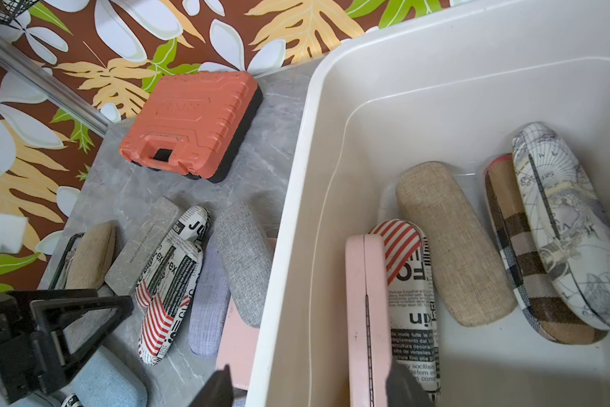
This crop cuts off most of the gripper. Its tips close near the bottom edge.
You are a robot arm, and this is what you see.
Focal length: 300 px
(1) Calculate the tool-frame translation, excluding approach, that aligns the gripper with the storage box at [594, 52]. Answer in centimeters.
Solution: 20.0 right, 9.1 up
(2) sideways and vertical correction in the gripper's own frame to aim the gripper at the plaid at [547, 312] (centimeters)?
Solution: 18.1 right, 6.9 down
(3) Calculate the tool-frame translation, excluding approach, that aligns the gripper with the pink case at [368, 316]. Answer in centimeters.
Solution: 4.7 right, 6.6 down
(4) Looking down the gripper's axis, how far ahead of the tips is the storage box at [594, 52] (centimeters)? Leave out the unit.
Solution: 16.7
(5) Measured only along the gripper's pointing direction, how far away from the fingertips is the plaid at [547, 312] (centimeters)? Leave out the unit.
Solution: 10.5
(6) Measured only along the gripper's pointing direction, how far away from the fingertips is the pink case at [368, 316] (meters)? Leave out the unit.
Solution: 0.098
